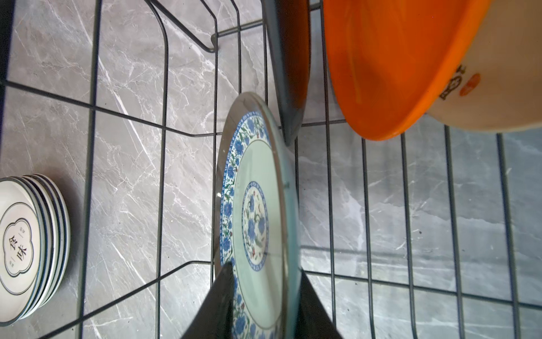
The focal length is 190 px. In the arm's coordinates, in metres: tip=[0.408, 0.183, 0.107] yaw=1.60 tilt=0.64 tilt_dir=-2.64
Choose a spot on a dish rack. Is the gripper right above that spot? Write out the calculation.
Dish rack: pixel (213, 47)
Where the gripper would land: (293, 230)
Gap right in the picture ~ -0.089 m
Gap up in the picture ~ 0.190 m
Picture right, in the arm's axes = (cos(yaw), sin(yaw)) = (cos(1.60), sin(1.60)) = (-0.029, 1.000)
Picture up, in the arm's axes = (-sin(yaw), cos(yaw)) = (-1.000, -0.029)
Move = gap right * picture right + gap up * picture up = -0.089 * (-0.029, 1.000) + 0.190 * (-1.000, -0.029) = (-0.187, -0.095) m
Goal = tip + move = (0.408, 0.183) + (-0.187, -0.095) = (0.221, 0.088) m
Distance to move = sqrt((-0.187)**2 + (-0.095)**2) = 0.210 m
Lined up (within 0.02 m)? 0.210 >= 0.02, so no
